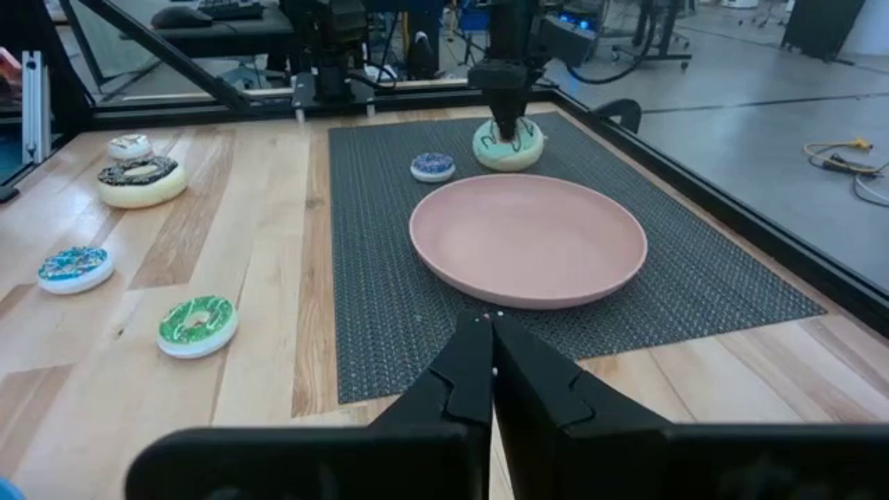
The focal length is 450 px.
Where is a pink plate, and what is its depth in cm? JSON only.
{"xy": [525, 240], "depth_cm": 40.1}
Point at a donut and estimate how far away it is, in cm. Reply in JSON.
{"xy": [140, 182], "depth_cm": 45.3}
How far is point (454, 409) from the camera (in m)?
0.062
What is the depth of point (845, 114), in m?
2.938
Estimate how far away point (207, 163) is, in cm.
55.4
